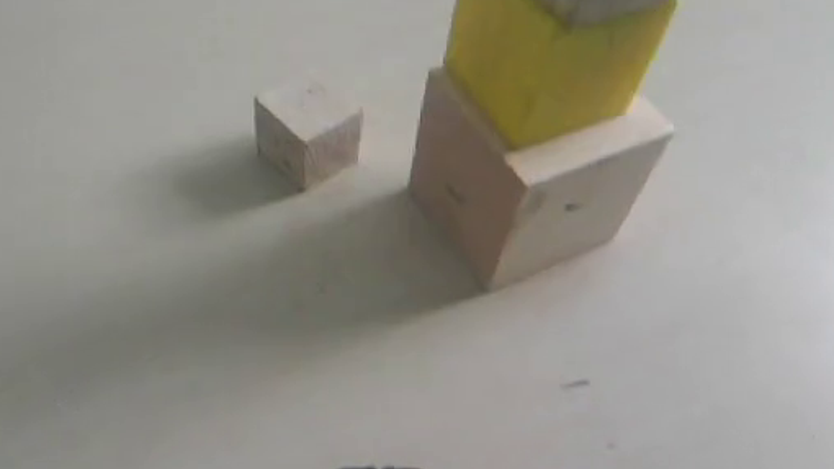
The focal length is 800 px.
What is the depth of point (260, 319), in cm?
37.5
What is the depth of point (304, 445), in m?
0.34
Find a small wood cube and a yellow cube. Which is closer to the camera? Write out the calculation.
Small wood cube: pixel (309, 131), depth ≈ 39.1 cm
Yellow cube: pixel (547, 80), depth ≈ 30.7 cm
Compare the depths: 30.7 < 39.1
Answer: yellow cube
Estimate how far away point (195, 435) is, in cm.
34.0
